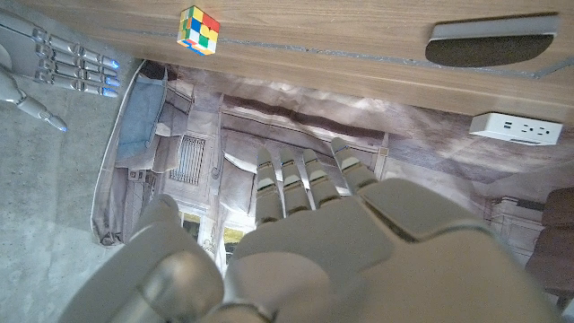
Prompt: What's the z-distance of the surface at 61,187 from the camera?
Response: 78.4cm

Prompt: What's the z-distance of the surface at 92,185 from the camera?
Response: 89.0cm

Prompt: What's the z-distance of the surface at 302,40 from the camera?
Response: 39.2cm

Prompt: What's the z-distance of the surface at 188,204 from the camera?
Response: 86.5cm

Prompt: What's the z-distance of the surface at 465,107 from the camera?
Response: 51.4cm

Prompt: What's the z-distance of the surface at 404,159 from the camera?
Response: 62.5cm

